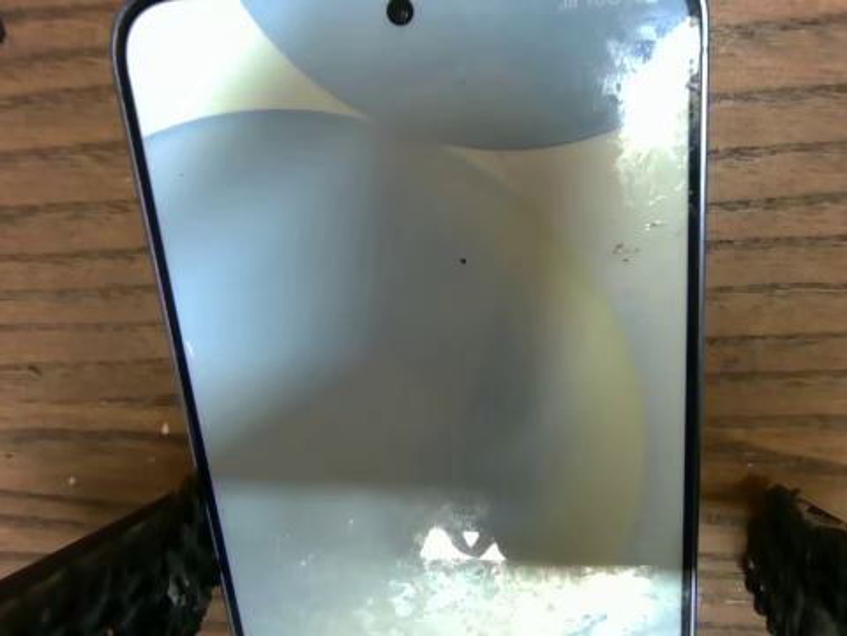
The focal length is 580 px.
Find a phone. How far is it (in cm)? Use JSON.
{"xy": [420, 159], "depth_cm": 8.0}
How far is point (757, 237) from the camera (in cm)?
8.6
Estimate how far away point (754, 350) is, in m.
0.090
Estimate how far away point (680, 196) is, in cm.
8.2
